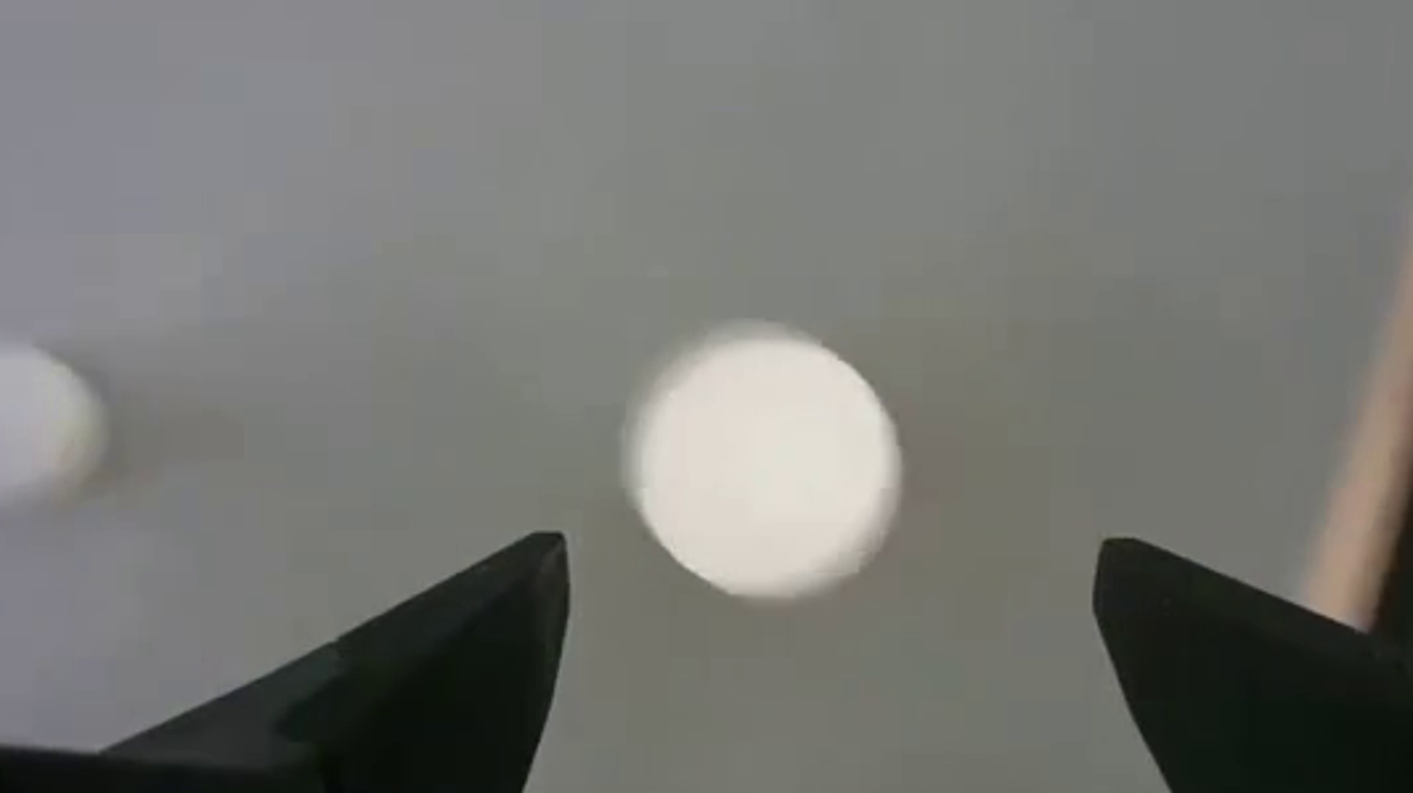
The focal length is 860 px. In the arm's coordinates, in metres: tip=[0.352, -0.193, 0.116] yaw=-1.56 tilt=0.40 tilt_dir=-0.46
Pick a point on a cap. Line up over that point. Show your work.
Cap: at (764, 457)
Where the gripper would land: (775, 533)
Offset right in the picture: about -0.002 m
Offset up in the picture: about 0.013 m
Picture right, in the arm's axes = (cos(yaw), sin(yaw)) = (cos(-1.56), sin(-1.56)) = (0.011, -1.000)
Picture up, in the arm's axes = (-sin(yaw), cos(yaw)) = (1.000, 0.011)
Move = offset right * picture right + offset up * picture up = -0.002 * (0.011, -1.000) + 0.013 * (1.000, 0.011) = (0.013, 0.002) m
New position = tip + move = (0.352, -0.193) + (0.013, 0.002) = (0.365, -0.191) m
Distance to move = sqrt(0.013^2 + 0.002^2) = 0.013 m
Already lined up (within 0.02 m)? 0.013 < 0.02, so yes
